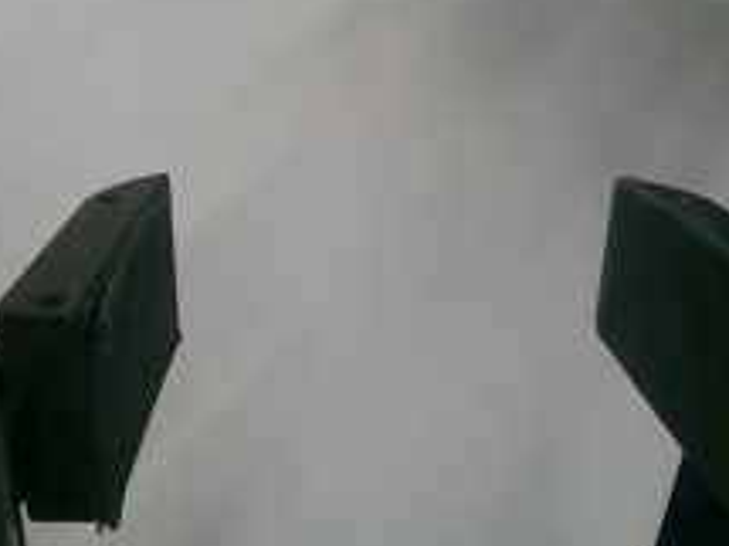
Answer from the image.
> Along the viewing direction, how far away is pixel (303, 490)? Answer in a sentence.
From the viewpoint of this photo, pixel (303, 490) is 0.168 m away.
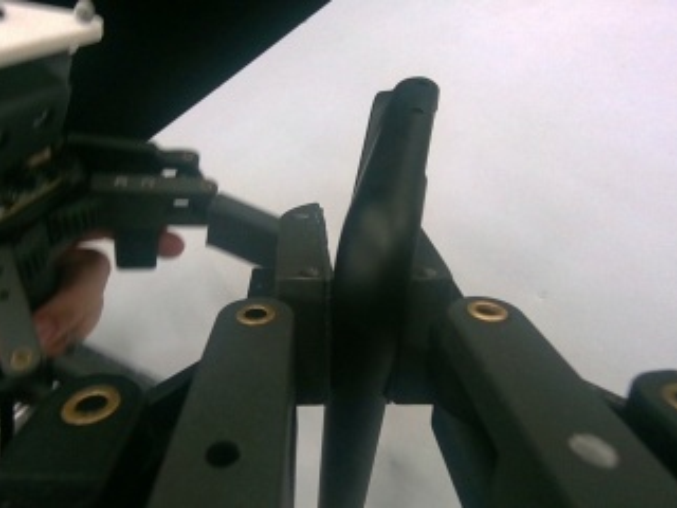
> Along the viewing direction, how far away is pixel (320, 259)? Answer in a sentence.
From the viewpoint of this photo, pixel (320, 259) is 0.087 m away.
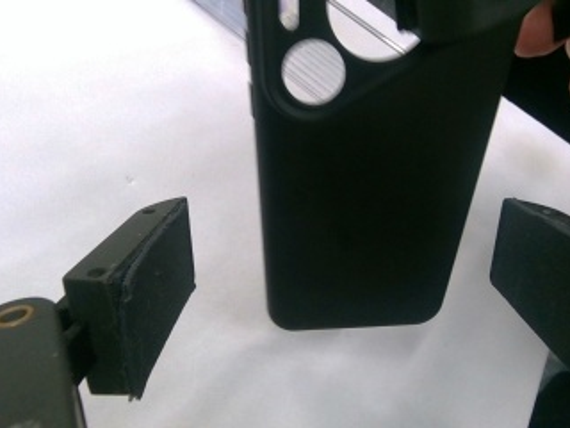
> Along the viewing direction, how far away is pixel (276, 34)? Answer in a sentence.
From the viewpoint of this photo, pixel (276, 34) is 0.101 m away.
